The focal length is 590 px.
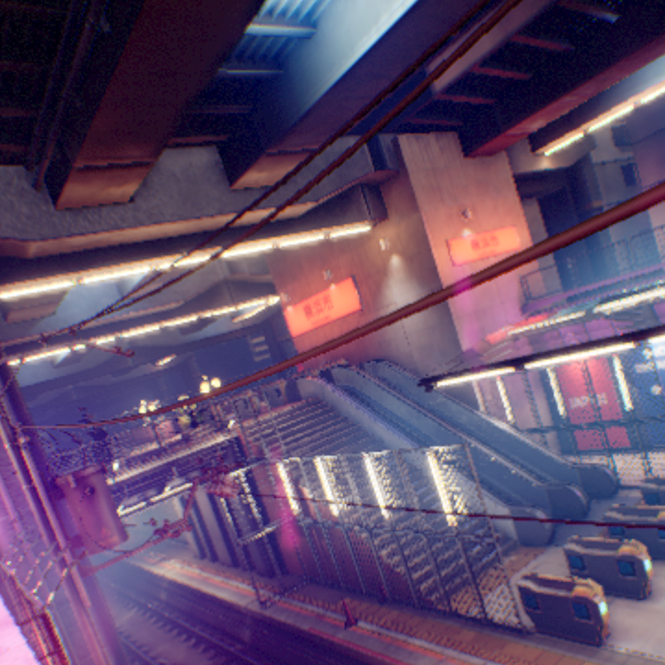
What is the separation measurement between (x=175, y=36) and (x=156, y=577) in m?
27.1

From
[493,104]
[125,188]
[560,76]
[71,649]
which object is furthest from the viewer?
[493,104]

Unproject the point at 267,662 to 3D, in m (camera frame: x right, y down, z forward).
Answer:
(-2.14, 10.90, 18.24)

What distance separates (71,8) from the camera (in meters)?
11.8

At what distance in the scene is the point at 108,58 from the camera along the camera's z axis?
12.0 m

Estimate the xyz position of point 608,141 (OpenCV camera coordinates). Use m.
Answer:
(20.96, -13.99, 46.43)

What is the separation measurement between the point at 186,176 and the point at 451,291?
62.2 ft

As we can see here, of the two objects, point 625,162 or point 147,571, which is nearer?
point 147,571

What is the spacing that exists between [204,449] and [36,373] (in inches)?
1272

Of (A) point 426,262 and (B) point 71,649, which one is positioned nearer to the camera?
(B) point 71,649

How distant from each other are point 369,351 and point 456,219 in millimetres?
7416

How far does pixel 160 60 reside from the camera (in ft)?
39.6

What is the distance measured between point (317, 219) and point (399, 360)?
7580 mm

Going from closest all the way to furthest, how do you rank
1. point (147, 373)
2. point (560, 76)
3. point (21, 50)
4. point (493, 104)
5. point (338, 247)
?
point (21, 50) → point (560, 76) → point (493, 104) → point (338, 247) → point (147, 373)

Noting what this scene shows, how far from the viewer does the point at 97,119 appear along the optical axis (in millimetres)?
13414

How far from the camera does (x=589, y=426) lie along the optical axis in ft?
67.0

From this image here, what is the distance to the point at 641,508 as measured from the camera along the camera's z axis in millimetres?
14699

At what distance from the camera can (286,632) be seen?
1863cm

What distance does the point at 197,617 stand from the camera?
2510 cm

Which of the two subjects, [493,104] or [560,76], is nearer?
[560,76]

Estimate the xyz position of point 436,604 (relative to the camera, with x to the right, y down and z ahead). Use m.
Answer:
(2.99, 7.86, 15.91)

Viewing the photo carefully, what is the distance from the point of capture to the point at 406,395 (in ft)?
87.8

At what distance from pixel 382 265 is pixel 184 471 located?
40.2ft
